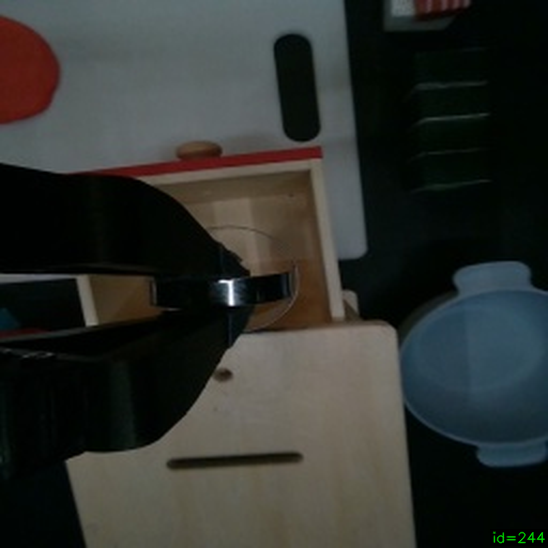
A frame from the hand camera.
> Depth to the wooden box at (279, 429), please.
8.2 inches from the camera.
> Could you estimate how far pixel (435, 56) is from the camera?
Maybe 10.5 inches.
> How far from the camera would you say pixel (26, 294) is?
Looks like 12.5 inches.
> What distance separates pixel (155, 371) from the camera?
Around 3.0 inches.
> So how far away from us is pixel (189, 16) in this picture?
About 11.5 inches from the camera.
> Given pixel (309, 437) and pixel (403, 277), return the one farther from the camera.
I think pixel (403, 277).
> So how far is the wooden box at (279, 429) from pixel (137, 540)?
Around 4.3 inches.
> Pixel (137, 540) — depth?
Its depth is about 8.7 inches.
